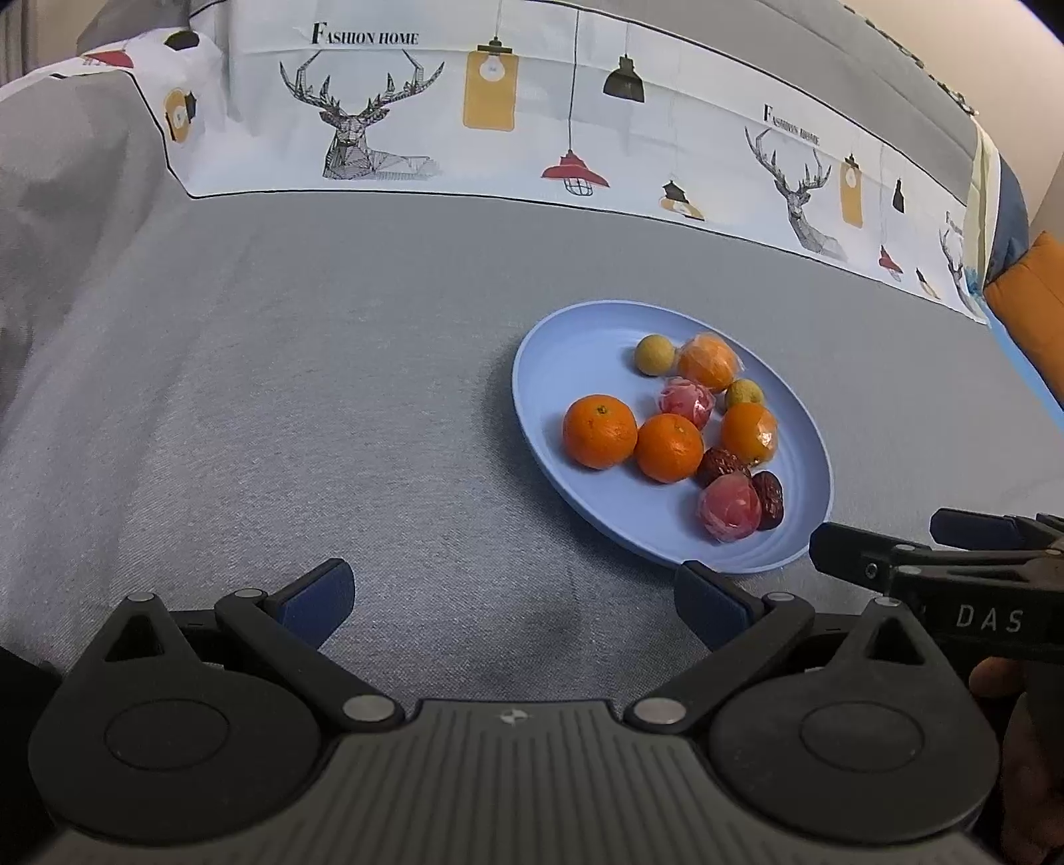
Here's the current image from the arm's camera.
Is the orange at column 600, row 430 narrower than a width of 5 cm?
Yes
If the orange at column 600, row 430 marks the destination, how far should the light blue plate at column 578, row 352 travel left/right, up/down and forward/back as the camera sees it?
Right 0.2 cm, down 5.1 cm, back 6.9 cm
